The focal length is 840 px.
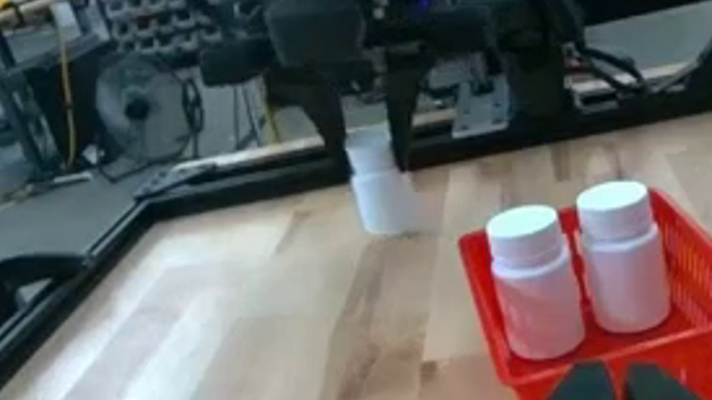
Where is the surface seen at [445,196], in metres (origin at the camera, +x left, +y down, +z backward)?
(-0.072, -0.003, -0.668)

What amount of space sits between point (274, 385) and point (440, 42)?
10.01 inches

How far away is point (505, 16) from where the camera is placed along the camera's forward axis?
66.6cm

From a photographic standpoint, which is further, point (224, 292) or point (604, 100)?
point (604, 100)

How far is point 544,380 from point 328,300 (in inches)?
9.66

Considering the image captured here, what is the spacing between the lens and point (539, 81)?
0.714 metres

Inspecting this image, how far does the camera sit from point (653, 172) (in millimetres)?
602

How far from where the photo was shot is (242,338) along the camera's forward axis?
539 millimetres

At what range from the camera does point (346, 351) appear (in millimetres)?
486

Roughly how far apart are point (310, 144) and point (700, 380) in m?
0.538

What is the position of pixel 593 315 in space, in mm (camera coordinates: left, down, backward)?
(-123, 60, -423)

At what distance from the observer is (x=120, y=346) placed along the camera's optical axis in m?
0.577

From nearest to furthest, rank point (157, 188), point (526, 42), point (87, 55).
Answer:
point (526, 42) < point (157, 188) < point (87, 55)

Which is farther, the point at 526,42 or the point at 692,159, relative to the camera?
the point at 526,42

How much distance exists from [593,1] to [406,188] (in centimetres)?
57.1

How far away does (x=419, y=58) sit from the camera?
56.9cm

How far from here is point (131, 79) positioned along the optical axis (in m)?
3.594

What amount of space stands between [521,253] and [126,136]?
339.3 cm

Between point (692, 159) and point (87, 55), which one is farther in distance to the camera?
point (87, 55)

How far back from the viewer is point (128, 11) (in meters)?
3.818

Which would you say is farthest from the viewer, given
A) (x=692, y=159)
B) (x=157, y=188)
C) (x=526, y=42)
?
(x=157, y=188)

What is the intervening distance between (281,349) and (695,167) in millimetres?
322

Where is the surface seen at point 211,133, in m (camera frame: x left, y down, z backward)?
(0.560, -0.262, -3.648)
